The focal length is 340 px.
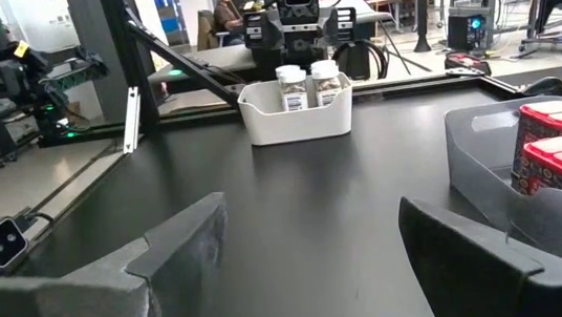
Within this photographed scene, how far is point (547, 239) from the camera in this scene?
0.256 meters

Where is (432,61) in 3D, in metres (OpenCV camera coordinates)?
(1.522, -0.974, 3.382)

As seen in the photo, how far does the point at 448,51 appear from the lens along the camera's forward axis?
3.733 meters

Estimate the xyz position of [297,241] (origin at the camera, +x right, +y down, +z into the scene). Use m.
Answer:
(0.017, 0.085, 0.350)

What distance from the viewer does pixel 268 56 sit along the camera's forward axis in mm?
1048

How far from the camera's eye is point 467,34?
3712 mm

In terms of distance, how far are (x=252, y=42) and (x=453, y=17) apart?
398.7 centimetres

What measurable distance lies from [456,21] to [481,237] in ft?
14.446

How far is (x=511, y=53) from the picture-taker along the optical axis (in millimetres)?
3691

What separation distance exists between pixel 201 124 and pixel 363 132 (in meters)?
0.372

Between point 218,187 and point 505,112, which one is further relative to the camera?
point 218,187

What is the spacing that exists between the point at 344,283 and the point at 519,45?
459.9 centimetres

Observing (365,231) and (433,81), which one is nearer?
(365,231)

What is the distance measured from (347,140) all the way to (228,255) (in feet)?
1.000

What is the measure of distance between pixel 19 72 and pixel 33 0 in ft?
9.503

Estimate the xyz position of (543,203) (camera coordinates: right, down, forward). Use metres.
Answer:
(0.191, 0.032, 0.244)

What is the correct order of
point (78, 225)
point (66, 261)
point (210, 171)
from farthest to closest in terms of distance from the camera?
1. point (210, 171)
2. point (78, 225)
3. point (66, 261)

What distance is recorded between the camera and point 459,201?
37.1cm

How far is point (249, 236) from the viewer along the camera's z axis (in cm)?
37.1

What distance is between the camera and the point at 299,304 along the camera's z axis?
27.8 centimetres

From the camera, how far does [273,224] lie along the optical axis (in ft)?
1.263

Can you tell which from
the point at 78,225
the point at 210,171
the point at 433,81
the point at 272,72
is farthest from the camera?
the point at 272,72

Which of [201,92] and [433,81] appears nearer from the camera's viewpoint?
[433,81]
